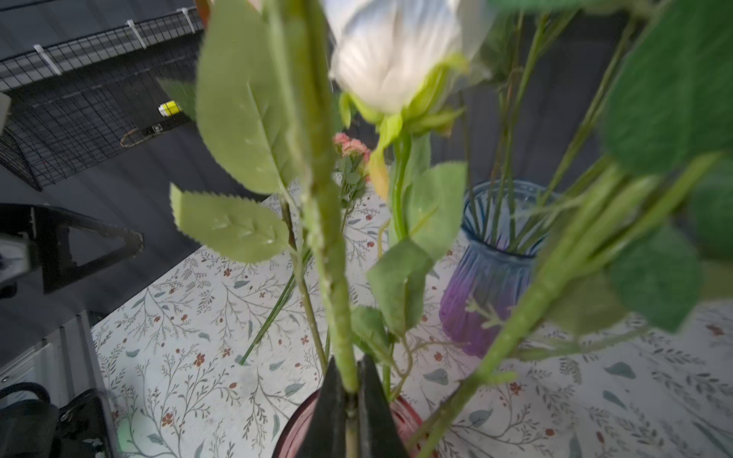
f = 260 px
What's the depth to the point at x=64, y=299? About 51.1 centimeters
how far away is the point at x=176, y=315 from the camera in this shot About 48.9 centimeters
Estimate the depth separation of the point at x=598, y=378 relative to the point at x=256, y=95. About 22.1 centimeters
Is the point at x=253, y=361 at less than 60 centimeters from the camera? Reply YES or NO. YES
Which is further off, the point at x=391, y=195 or the point at x=574, y=443? The point at x=574, y=443
